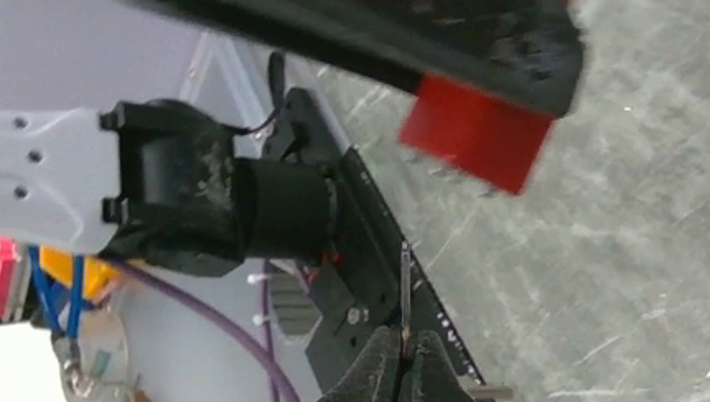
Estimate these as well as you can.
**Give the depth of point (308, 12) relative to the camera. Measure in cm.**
Roughly 10.3 centimeters

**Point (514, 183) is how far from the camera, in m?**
Roughly 0.127 meters

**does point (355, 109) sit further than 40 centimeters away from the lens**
Yes

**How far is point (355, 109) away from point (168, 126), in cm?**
Roughly 12.5 centimeters

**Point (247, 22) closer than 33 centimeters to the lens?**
Yes

